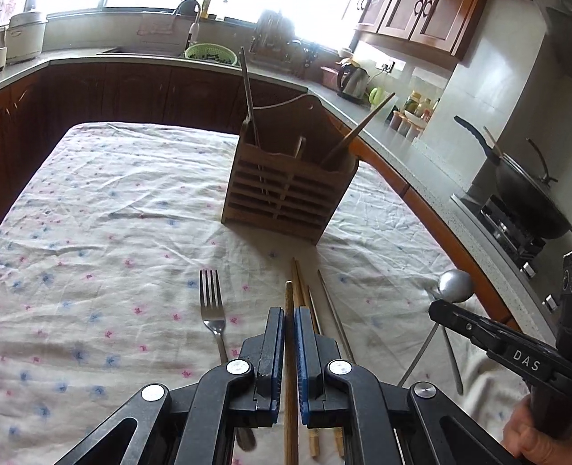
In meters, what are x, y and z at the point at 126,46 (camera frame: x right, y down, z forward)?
(-1.034, -1.228, 1.276)

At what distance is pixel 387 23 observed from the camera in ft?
3.676

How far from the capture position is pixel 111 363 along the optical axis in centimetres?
18.0

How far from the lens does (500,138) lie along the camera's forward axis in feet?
2.282

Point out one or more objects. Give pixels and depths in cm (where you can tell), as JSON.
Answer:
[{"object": "wooden holder", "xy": [286, 183], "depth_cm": 33.8}, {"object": "table", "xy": [75, 228], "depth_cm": 26.7}, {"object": "wooden chopstick", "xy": [291, 398]}, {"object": "cloth-covered counter", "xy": [98, 218], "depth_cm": 29.1}]

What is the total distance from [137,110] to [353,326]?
1422 mm

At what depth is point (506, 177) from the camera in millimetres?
581

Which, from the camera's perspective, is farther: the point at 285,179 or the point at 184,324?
the point at 285,179

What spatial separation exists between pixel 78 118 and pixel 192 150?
117.1 centimetres

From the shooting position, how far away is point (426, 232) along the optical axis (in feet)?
1.866

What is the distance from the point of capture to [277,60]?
1.536 metres

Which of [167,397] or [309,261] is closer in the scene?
[167,397]

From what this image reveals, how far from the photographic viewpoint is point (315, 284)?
33.7 cm

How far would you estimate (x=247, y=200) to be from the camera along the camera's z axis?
0.352 m

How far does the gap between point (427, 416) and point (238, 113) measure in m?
1.496

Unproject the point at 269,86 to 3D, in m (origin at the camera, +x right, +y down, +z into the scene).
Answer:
(-0.088, -0.756, 1.291)

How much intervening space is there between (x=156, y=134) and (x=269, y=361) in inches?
22.04

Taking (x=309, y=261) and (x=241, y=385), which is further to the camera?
(x=309, y=261)
